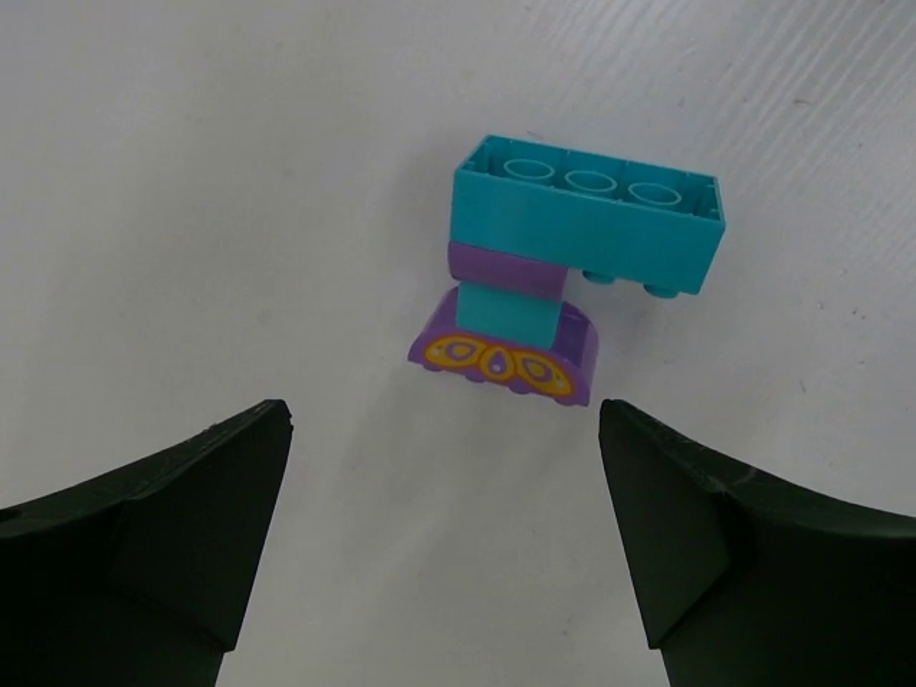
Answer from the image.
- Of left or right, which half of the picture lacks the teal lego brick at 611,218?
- Left
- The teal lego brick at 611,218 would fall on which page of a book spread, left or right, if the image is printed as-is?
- Right
